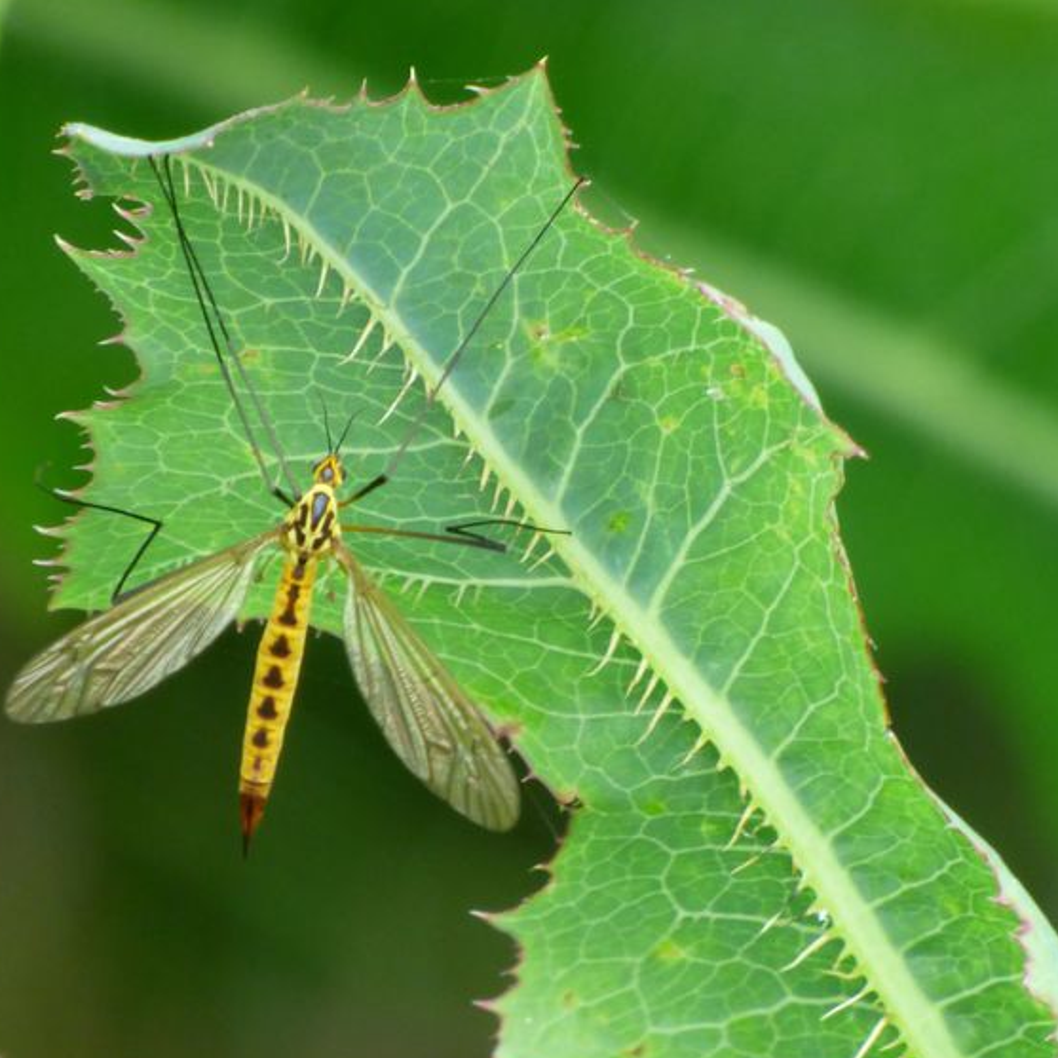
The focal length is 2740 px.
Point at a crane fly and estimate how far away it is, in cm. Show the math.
Pixel: (280, 652)
Endpoints: (149, 162), (491, 829)
Span in pixels = √((491 - 149)² + (829 - 162)²) = 750 px
Actual span ≈ 3.1 cm
Distance from the camera = focal length · actual span / span in pixels = 2740 · 3.1 / 750 = 11.3 cm
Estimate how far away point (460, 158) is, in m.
0.108
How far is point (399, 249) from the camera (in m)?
0.109
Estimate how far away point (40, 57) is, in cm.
15.6
